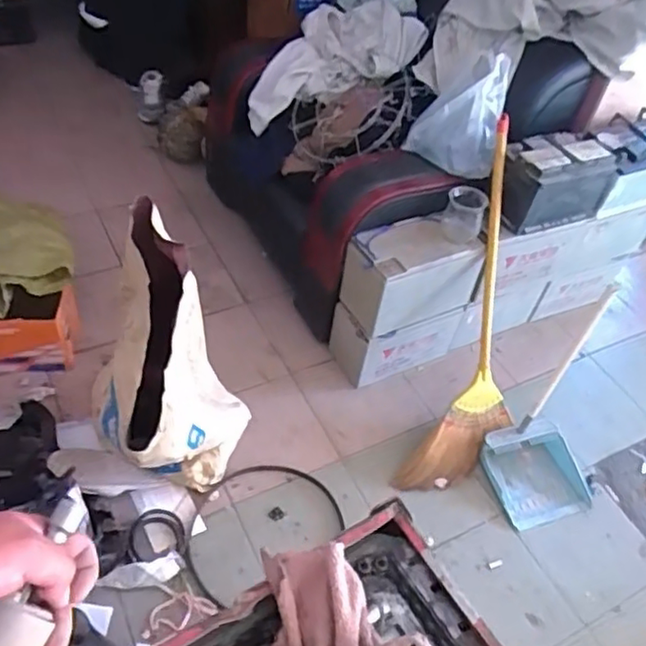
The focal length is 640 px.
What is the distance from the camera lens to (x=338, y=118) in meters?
1.799

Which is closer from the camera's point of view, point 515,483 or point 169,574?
point 169,574

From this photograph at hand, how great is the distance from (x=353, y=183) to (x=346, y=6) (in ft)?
2.671

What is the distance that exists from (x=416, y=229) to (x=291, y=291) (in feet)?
1.689

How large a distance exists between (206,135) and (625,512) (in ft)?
6.061

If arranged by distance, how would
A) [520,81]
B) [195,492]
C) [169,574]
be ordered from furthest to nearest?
[520,81] > [195,492] > [169,574]

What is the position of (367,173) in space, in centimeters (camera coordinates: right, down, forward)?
(11.2, -37.6, 161.9)

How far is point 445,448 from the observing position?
64.33 inches

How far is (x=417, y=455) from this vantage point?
1.612 m

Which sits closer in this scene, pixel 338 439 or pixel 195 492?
pixel 195 492

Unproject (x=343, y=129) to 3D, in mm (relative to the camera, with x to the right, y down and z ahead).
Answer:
(55, -533, 1778)

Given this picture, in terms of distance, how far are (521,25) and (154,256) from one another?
1.155 meters

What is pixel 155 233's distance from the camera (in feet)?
3.825

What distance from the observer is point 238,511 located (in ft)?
5.117

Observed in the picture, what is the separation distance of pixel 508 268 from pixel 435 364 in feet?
1.119

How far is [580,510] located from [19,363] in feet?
4.908

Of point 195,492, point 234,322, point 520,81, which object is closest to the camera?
point 195,492

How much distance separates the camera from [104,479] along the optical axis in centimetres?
147.3

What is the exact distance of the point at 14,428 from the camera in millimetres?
1482

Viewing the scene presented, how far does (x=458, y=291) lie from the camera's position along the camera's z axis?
68.11 inches

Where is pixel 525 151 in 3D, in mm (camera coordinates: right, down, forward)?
(507, -431, 1617)

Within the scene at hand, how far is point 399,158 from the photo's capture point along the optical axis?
1.708 metres
